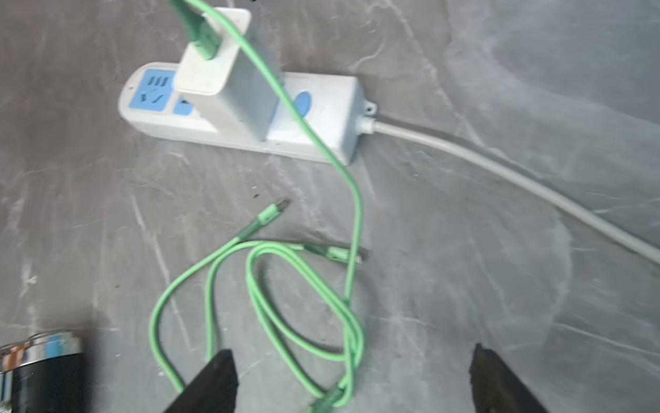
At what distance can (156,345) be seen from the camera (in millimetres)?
245

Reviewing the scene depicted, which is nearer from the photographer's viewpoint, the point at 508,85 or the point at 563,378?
the point at 563,378

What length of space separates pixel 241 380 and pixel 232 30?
0.184 m

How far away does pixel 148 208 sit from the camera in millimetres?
278

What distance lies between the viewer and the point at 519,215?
204 millimetres

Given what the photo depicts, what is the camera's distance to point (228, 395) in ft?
0.317

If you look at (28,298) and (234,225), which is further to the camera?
(28,298)

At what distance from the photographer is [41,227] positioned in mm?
302

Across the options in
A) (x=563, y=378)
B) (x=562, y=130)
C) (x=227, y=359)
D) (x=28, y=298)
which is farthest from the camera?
(x=28, y=298)

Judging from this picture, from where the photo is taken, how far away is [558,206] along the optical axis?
0.655 ft

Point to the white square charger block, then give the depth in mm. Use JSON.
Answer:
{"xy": [234, 97], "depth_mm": 193}

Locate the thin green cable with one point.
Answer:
[203,36]

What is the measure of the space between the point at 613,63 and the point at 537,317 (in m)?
0.163

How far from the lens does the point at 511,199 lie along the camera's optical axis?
20.8cm

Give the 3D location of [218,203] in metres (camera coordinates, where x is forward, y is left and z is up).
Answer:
(0.263, 0.080, 0.004)

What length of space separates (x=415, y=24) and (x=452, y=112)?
81 millimetres

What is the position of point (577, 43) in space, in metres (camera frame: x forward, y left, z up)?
(0.222, -0.172, 0.105)

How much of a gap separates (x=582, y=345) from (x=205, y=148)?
10.69 inches

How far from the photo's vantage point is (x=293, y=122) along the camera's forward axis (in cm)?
23.1
